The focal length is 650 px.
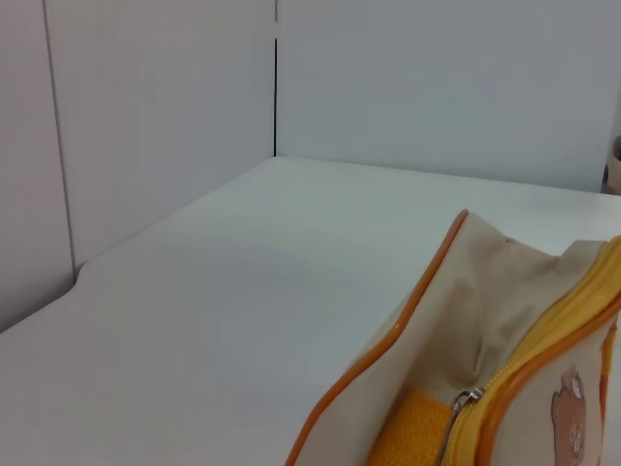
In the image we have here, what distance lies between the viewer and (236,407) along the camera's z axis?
377 mm

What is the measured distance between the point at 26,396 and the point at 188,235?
10.15 inches

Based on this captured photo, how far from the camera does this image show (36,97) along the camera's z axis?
1.519 ft

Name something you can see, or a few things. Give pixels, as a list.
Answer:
- bag (464, 312)

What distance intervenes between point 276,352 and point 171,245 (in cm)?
20.3

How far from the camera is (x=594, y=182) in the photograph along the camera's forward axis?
77.2 cm

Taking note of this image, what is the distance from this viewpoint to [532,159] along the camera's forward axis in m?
0.788

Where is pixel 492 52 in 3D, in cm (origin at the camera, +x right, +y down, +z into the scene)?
(20.8, -20.8, 76.4)

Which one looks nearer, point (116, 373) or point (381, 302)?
point (116, 373)

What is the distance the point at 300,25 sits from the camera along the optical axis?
2.714 feet

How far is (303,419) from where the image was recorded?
36.9 centimetres

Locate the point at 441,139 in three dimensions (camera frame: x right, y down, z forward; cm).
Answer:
(16.1, -11.5, 81.6)

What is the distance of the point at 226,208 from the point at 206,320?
0.236m

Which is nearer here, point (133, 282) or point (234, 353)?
point (234, 353)

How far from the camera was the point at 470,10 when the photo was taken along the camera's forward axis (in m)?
0.757

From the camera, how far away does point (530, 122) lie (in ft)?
2.543

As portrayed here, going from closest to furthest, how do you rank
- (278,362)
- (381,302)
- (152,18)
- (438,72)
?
(278,362)
(381,302)
(152,18)
(438,72)

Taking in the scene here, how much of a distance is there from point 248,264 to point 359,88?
0.360 metres
